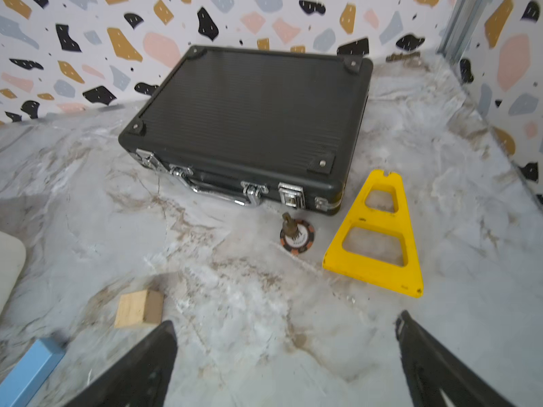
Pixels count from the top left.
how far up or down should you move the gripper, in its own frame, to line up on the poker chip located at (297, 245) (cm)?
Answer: 7.0 centimetres down
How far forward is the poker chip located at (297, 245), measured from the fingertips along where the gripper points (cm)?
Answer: around 15.1 centimetres
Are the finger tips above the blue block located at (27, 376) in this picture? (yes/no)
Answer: yes
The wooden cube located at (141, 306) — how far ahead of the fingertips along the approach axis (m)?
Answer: around 0.096 metres
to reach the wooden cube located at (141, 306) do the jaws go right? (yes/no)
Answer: no
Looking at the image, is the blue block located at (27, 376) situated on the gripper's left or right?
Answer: left
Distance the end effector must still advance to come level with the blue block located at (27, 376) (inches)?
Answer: around 2.6 inches
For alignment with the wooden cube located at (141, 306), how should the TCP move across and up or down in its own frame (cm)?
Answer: 14.8 centimetres left, 10.0 centimetres down
